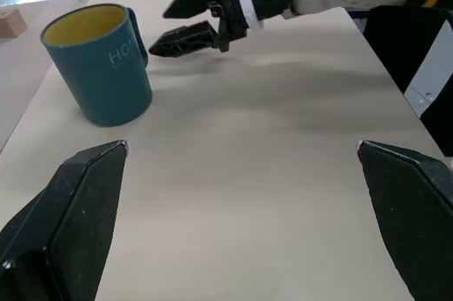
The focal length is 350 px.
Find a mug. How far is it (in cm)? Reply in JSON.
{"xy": [100, 63], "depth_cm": 28.4}
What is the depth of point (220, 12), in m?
0.33
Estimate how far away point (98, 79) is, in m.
0.29
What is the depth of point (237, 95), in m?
0.34
